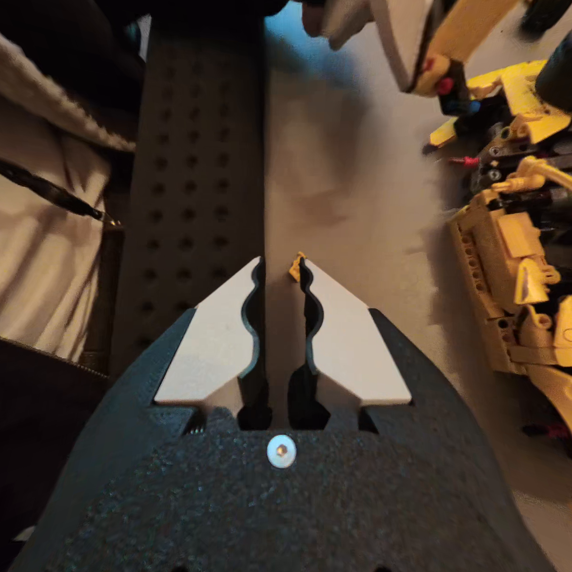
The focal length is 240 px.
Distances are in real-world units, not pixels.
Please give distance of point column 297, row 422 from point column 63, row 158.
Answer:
292 millimeters.
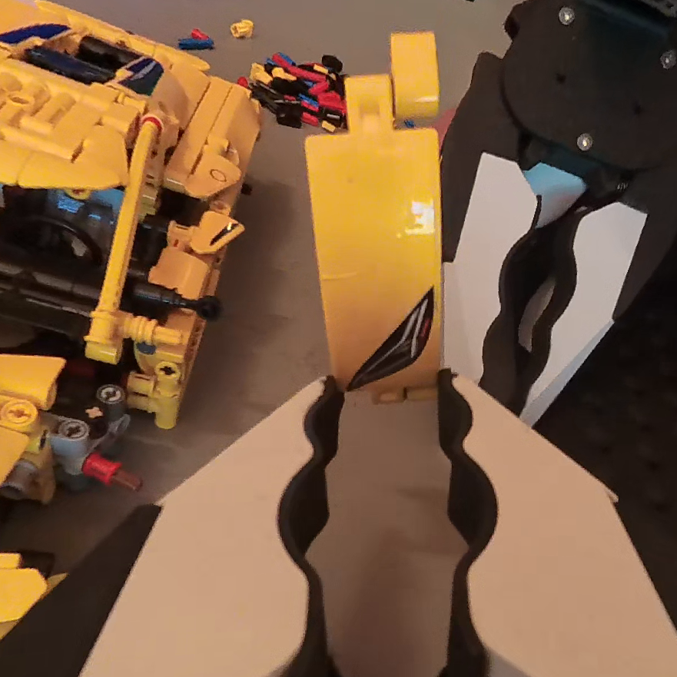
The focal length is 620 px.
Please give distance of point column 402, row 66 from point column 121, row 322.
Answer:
105 millimeters.
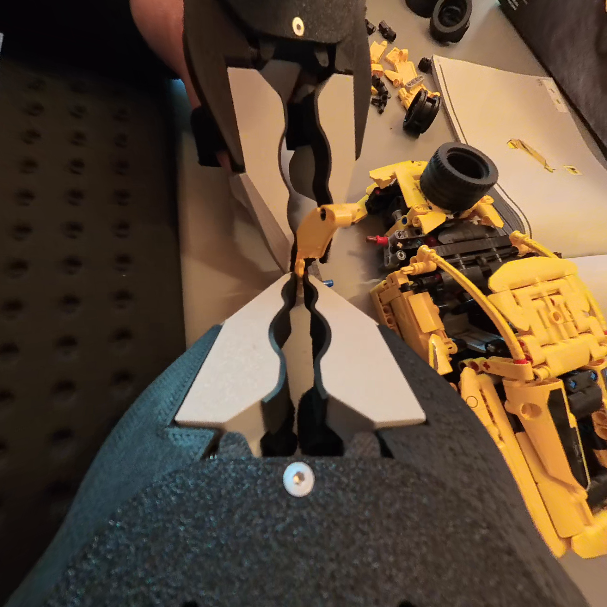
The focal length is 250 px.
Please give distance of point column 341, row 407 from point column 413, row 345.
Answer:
113 millimeters.
